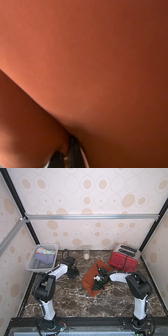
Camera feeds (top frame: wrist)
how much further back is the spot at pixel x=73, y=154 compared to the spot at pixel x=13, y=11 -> roughly 3.1 cm
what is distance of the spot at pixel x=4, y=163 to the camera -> roughly 8.0 cm
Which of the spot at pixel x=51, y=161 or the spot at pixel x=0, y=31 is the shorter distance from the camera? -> the spot at pixel x=0, y=31
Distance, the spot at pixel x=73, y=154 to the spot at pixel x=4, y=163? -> roughly 5.9 cm
